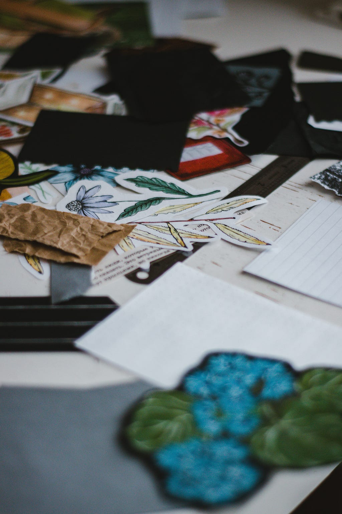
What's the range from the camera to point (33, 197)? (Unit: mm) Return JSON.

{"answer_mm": 422}

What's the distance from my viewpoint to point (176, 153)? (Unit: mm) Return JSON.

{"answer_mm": 460}

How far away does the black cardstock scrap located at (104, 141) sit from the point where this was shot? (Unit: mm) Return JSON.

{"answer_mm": 471}

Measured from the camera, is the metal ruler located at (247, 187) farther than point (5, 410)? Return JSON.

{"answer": true}

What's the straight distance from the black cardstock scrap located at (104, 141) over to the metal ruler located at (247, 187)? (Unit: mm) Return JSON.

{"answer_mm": 110}

